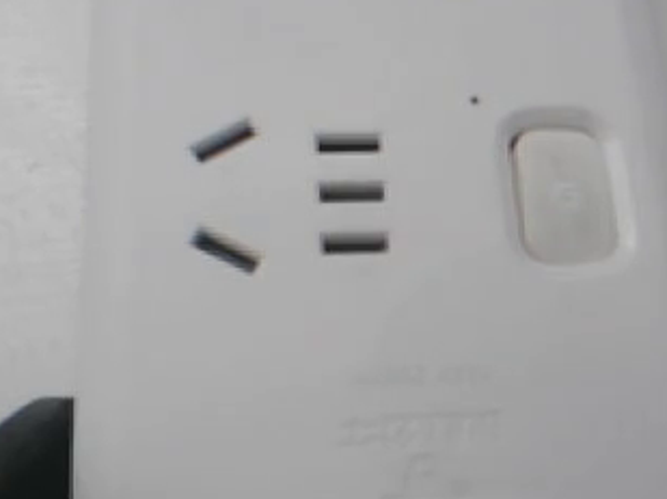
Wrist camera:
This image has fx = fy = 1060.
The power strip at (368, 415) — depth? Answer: From where the picture was taken, the power strip at (368, 415) is about 114 millimeters away.
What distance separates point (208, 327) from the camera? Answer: From the lens, point (208, 327) is about 117 millimeters away.
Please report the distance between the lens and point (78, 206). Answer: The image puts point (78, 206) at a depth of 149 millimeters.
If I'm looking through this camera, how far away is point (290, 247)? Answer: Point (290, 247) sits 121 millimeters from the camera.
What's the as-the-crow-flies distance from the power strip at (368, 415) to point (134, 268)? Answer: The 3D distance between the power strip at (368, 415) and point (134, 268) comes to 31 millimeters.
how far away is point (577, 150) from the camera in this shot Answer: The distance from the camera to point (577, 150) comes out to 128 millimeters.
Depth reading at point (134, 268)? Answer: Point (134, 268) is at a depth of 120 millimeters.
